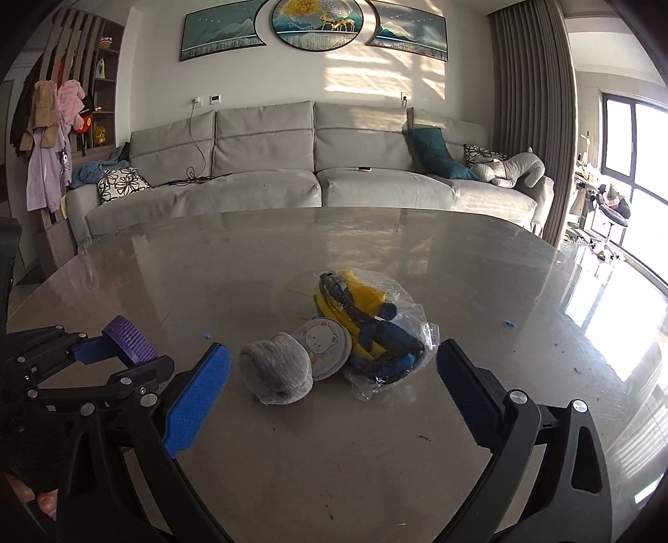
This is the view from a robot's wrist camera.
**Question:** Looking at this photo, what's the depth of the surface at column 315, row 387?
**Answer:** 19.3 cm

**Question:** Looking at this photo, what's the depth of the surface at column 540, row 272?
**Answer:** 36.7 cm

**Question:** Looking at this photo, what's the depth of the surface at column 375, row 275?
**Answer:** 25.6 cm

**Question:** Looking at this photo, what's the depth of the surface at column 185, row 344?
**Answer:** 22.4 cm

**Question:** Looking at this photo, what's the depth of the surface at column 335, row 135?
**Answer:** 163.7 cm

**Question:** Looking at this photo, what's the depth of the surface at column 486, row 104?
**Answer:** 178.5 cm

